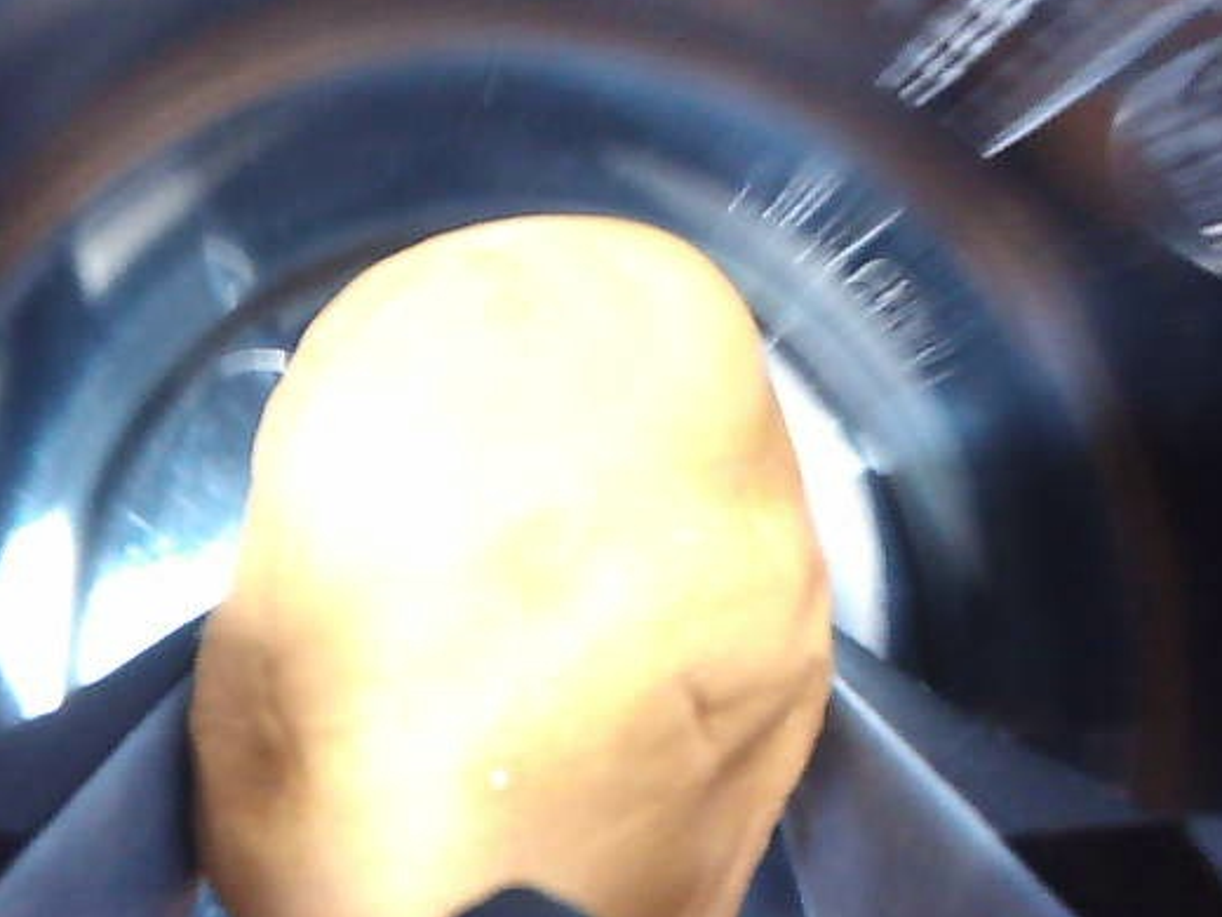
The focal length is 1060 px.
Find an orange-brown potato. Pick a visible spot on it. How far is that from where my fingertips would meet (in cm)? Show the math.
Where the fingertips would meet: pixel (501, 614), depth ~ 13.4 cm
Orange-brown potato: pixel (518, 643), depth ~ 7.9 cm
Ahead = object depth - fingertip depth = 7.9 - 13.4 = -5.5 cm
Right of the fingertips ~ 0.1 cm
Down from the fingertips ~ -0.8 cm
Straight-line distance = sqrt(ahead**2 + right**2 + down**2) = sqrt((-5.5)**2 + 0.1**2 + (-0.8)**2) = 5.6 cm
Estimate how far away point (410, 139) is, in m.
0.155
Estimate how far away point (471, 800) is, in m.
0.076
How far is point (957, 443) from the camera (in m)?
0.162
